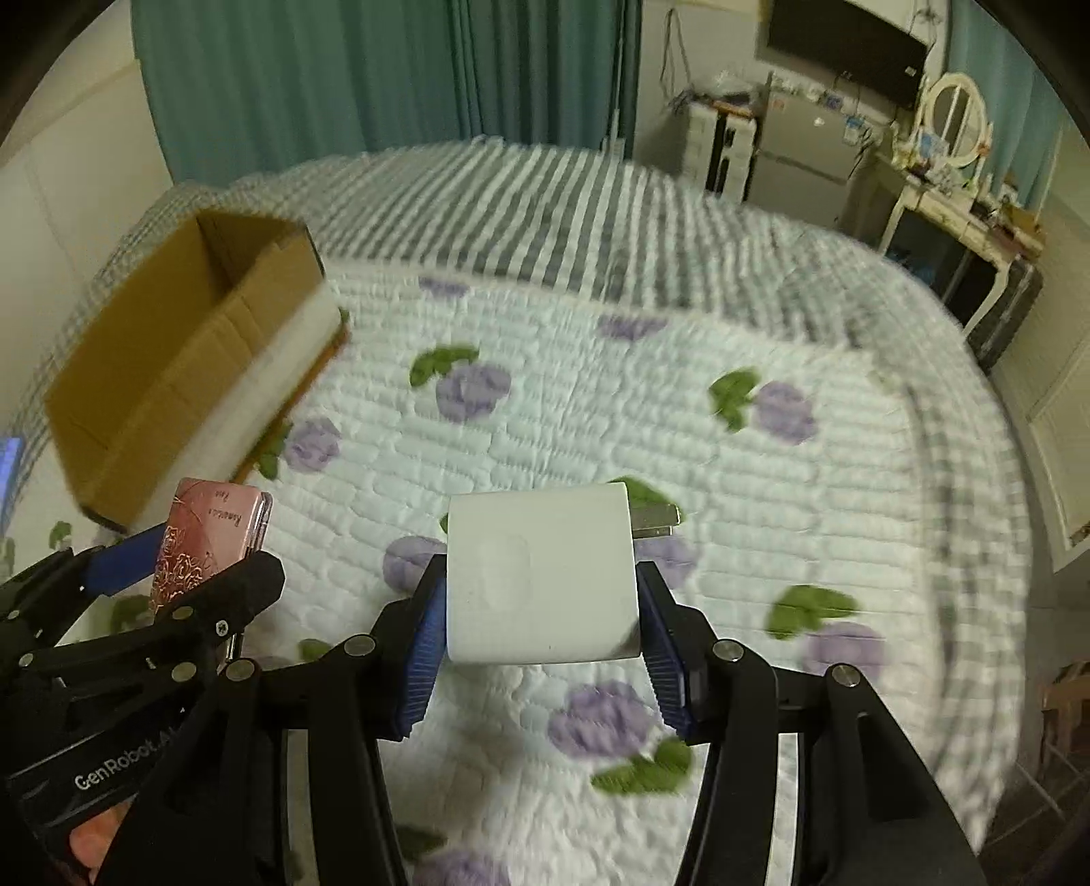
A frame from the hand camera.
Query: Identify whichever of the grey striped blanket at 546,205 and the white plug-in charger at 542,580 lies farther from the camera. Answer in JSON.
Result: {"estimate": "grey striped blanket"}
Query: is the white plug-in charger at 542,580 over 0.8 inches wide
Answer in JSON.
Result: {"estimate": true}
